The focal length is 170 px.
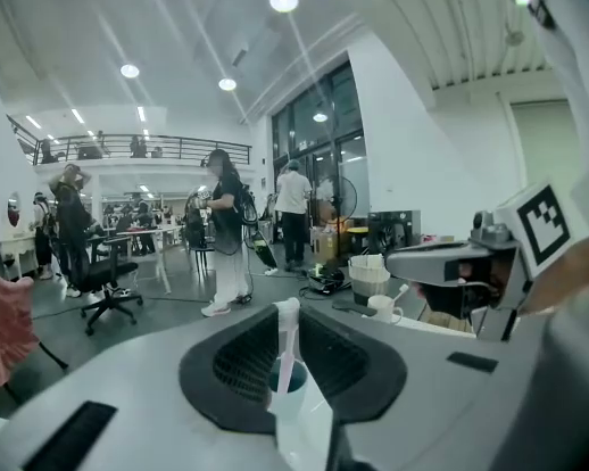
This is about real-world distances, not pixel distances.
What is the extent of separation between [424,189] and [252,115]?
19.643ft

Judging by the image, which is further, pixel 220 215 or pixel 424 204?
pixel 424 204

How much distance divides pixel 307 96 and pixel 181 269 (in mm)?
5353

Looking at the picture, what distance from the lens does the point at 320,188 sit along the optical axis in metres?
4.09

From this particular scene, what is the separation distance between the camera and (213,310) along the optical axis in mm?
1352

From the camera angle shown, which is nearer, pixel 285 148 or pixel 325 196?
pixel 325 196

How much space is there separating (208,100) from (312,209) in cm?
530.3

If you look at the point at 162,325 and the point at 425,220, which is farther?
the point at 425,220

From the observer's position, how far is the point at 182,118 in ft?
14.52

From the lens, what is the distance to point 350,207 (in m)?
3.60

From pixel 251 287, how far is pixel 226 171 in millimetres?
1335

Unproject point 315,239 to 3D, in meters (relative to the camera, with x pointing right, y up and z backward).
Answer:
(0.409, -0.079, -3.318)

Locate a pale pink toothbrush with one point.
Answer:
(287, 363)

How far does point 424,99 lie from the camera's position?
1616mm

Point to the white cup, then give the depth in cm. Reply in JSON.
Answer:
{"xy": [381, 306], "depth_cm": 48.7}

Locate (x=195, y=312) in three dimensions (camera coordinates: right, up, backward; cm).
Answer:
(-89.6, -71.6, -136.4)

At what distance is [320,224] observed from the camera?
427.0 centimetres

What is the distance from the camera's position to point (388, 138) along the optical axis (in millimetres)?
2427

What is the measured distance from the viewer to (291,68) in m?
3.30
